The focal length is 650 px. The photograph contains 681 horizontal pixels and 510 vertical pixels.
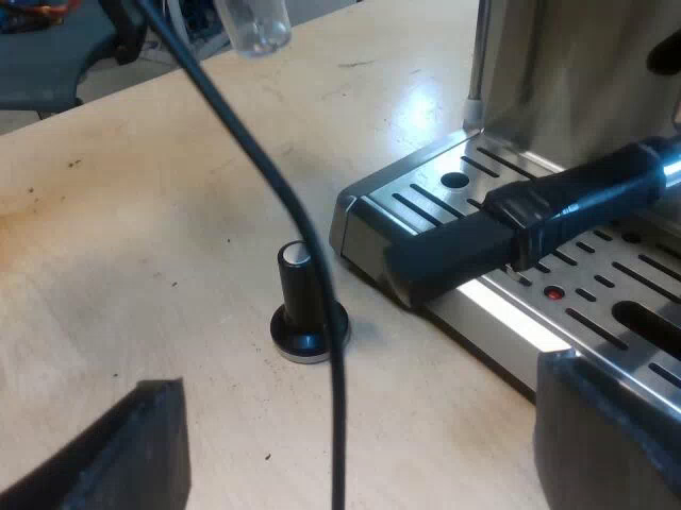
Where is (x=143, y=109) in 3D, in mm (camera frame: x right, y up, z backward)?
(-206, 156, -649)

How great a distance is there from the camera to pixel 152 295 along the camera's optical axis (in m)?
0.454

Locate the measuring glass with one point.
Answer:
(253, 24)

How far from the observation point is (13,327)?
44.0cm

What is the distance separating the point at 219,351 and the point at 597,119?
0.273 meters

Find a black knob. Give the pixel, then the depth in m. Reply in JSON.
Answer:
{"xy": [306, 308], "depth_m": 0.388}

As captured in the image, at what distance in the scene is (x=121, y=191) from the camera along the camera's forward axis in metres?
0.548

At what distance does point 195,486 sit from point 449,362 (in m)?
0.161

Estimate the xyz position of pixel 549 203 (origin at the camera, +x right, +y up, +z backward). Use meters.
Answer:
(0.075, 0.024, -0.244)

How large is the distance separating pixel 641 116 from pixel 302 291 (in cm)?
21.8

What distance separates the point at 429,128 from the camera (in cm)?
59.1

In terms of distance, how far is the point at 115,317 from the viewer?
0.441 metres

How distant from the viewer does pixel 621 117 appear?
383mm

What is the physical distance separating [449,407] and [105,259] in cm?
27.7

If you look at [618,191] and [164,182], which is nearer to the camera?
[618,191]

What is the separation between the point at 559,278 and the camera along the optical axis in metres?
0.362

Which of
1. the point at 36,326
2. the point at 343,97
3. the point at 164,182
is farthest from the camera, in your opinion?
the point at 343,97

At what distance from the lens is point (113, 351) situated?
1.375 feet

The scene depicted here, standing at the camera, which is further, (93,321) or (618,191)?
(93,321)

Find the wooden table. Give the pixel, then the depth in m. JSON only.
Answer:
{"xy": [128, 234], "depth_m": 0.506}

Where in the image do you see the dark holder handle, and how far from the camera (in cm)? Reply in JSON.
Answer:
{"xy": [511, 228], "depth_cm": 24.1}
